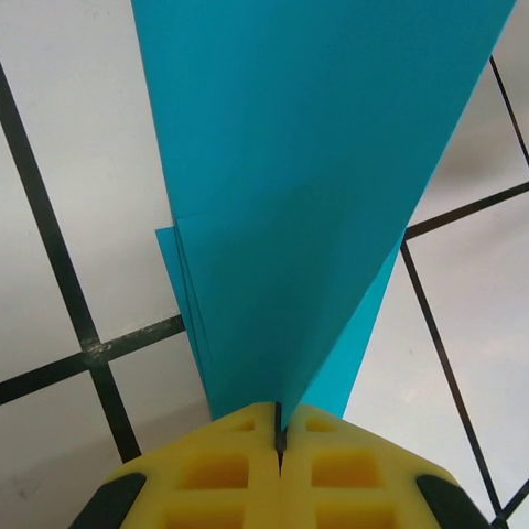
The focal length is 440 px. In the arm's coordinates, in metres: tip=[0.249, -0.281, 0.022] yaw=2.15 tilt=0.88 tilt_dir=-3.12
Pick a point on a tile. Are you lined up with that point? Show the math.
Tile: at (20, 465)
Spot straight below the gripper: (249, 420)
Offset right in the image: about -0.048 m
Offset up in the image: about -0.006 m
Image right, in the arm's axes = (cos(yaw), sin(yaw)) = (cos(2.15), sin(2.15)) = (-0.547, 0.837)
Image up, in the arm's axes = (-sin(yaw), cos(yaw)) = (-0.837, -0.547)
Move = offset right * image right + offset up * image up = -0.048 * (-0.547, 0.837) + (-0.006) * (-0.837, -0.547) = (0.031, -0.037) m
New position = tip + move = (0.249, -0.281) + (0.031, -0.037) = (0.280, -0.318) m
Distance to move = sqrt(0.031^2 + (-0.037)^2) = 0.048 m
Lined up (within 0.02 m)? 0.048 >= 0.02, so no
